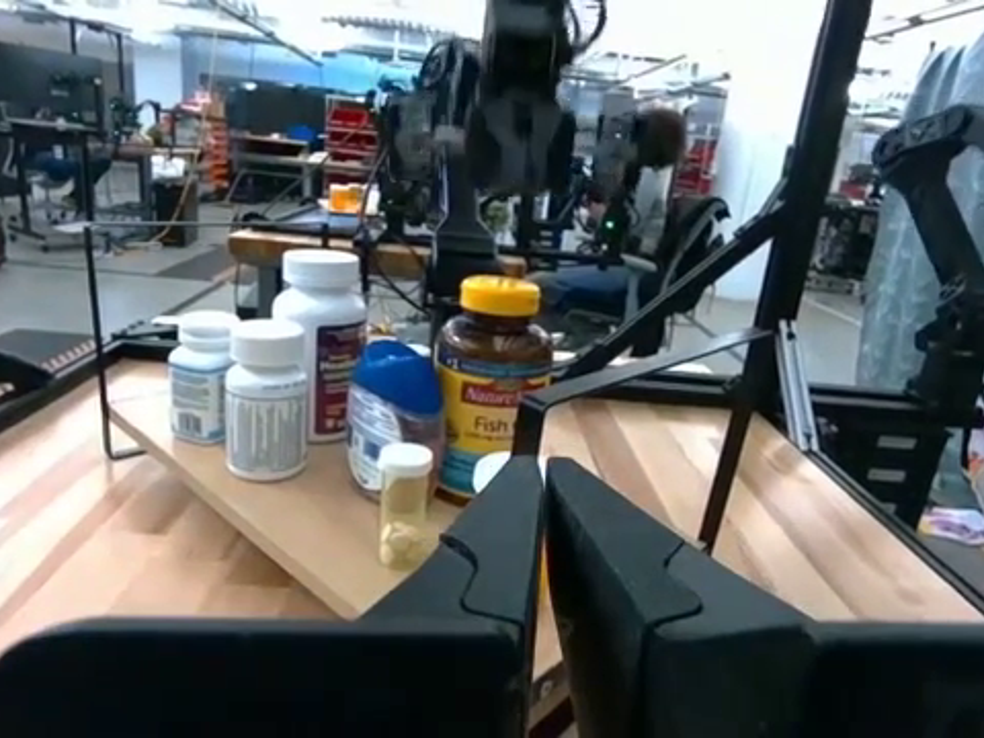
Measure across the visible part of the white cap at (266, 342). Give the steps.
Physical size ≈ 4.2 cm
Edges: (232, 342), (304, 342)
Size in pixels = 304 - 232 = 72 px
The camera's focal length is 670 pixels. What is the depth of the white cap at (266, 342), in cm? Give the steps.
Distance = focal length · physical size / size in pixels = 670 · 4.2 / 72 = 39.1 cm
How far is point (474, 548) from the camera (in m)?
0.07
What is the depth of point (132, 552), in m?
0.41
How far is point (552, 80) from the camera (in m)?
0.44
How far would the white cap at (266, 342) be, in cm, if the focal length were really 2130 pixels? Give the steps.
Distance = focal length · physical size / size in pixels = 2130 · 4.2 / 72 = 124.2 cm
